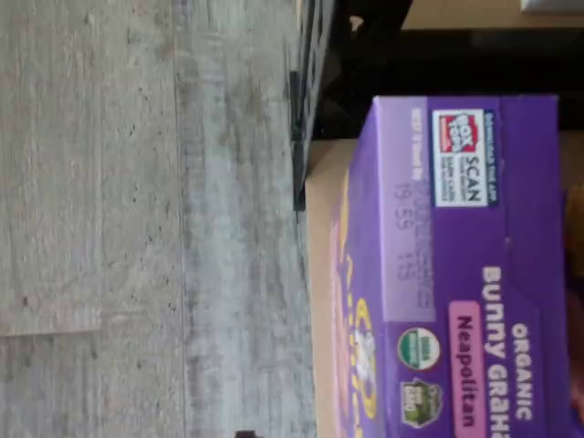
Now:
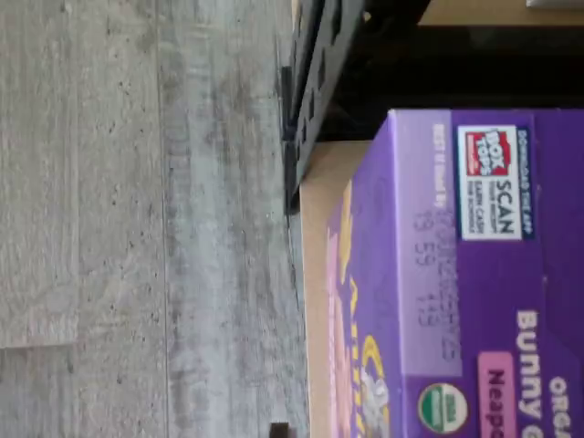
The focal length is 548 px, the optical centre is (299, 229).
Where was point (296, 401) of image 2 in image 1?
[305, 387]
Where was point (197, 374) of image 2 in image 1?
[212, 360]
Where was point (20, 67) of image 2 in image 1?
[48, 75]
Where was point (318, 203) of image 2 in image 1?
[322, 196]
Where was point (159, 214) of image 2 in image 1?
[176, 211]
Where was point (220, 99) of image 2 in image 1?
[233, 103]
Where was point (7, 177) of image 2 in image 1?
[36, 177]
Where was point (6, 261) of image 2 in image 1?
[36, 254]
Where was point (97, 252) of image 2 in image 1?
[118, 245]
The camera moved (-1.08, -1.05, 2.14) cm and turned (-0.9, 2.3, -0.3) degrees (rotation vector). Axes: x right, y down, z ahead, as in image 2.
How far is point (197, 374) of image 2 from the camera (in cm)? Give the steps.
Same point in image 1: (212, 360)
Lens distortion: small
Corrected for the turn = (212, 360) rotated by (0.9, -2.3, 0.3) degrees = (189, 351)
Parallax in y = 351 - 374 = -23 px
Pixels from centre = 351 - 229 = 122 px
Depth = (focal length * move down - pixels from centre * move ahead) / parallax = (548 * (-1.05) - 122 * 2.14) / (-23) = (-575.4 - 261.08) / (-23) = -836.48 / (-23) = 36.4 cm
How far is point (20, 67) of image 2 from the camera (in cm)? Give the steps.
Same point in image 1: (48, 75)
Lens distortion: small
Corrected for the turn = (48, 75) rotated by (0.9, -2.3, 0.3) degrees = (20, 61)
Parallax in y = 61 - 67 = -6 px, too small to triangulate
Depth by eye ≈ 38.8 cm
